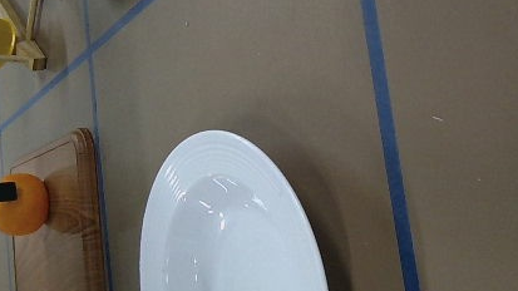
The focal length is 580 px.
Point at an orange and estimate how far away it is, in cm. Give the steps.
Position in the image: (18, 217)
Edges: (20, 173), (20, 235)
Apparent span = 235 - 173 = 62 px
Physical span ~ 7.4 cm
Distance from the camera = focal length * physical span / apparent span = 580 * 7.4 / 62 = 69.2 cm
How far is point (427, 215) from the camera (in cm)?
29.4
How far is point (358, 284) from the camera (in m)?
0.331
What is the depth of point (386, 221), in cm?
31.4
